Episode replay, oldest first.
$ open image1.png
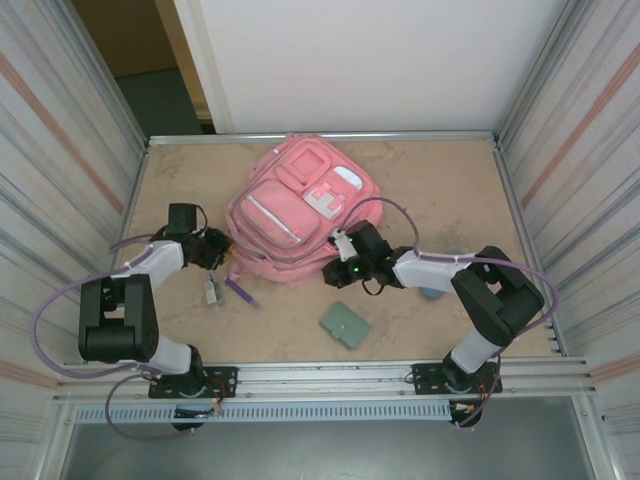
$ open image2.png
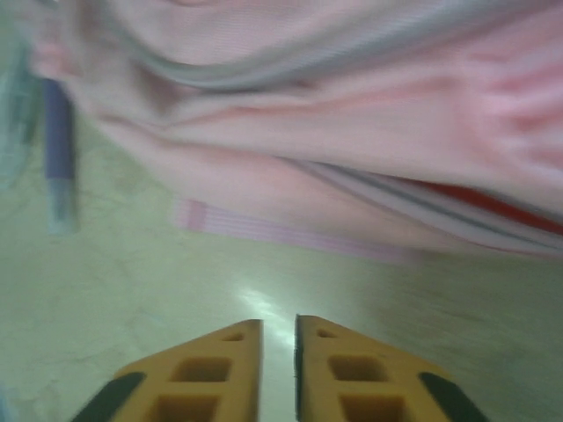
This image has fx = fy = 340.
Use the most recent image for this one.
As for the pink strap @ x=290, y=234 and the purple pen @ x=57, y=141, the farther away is the purple pen.
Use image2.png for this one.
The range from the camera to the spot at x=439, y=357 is 0.10 m.
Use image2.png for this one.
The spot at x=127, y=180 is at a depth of 0.20 m.
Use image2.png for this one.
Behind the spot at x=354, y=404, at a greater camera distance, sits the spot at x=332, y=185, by 0.05 m.
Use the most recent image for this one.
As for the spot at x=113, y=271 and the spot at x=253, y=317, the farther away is the spot at x=113, y=271.
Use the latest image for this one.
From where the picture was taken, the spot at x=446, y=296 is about 0.11 m away.
